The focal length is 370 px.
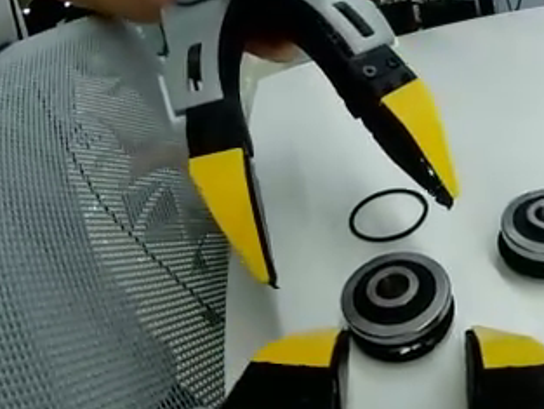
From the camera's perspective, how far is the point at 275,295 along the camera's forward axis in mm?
176

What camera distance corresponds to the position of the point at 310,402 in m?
0.077

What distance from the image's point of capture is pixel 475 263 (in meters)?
0.138

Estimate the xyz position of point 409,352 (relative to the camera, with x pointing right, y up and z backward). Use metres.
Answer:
(0.043, -0.052, -0.114)

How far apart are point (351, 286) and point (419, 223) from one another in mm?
59

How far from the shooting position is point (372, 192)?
0.701 ft

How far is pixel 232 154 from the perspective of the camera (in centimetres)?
12.7

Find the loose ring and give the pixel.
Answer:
(390, 216)

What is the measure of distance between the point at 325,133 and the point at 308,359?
0.809 feet

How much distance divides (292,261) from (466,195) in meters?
0.099

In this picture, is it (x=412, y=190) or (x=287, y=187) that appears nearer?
(x=412, y=190)

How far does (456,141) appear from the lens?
0.222 metres

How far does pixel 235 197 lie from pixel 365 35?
0.283 feet

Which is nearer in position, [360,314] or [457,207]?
[360,314]

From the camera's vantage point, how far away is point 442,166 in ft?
0.395

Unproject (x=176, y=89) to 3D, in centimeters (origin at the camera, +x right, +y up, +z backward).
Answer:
(-4.1, 4.4, -14.1)

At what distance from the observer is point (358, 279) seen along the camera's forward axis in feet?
0.458

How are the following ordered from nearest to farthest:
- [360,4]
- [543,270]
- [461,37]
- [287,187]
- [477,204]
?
[543,270]
[360,4]
[477,204]
[287,187]
[461,37]
